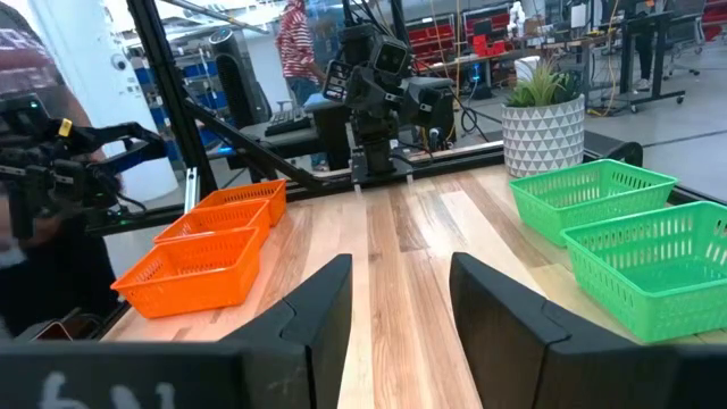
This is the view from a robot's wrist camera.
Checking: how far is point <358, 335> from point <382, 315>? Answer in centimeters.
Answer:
3.5cm
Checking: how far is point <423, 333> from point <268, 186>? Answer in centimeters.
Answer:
46.7cm
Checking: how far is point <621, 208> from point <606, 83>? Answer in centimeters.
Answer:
428.7cm
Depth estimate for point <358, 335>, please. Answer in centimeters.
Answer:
36.2cm
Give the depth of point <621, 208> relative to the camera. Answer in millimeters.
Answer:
416mm
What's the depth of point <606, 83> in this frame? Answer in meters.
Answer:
3.829m
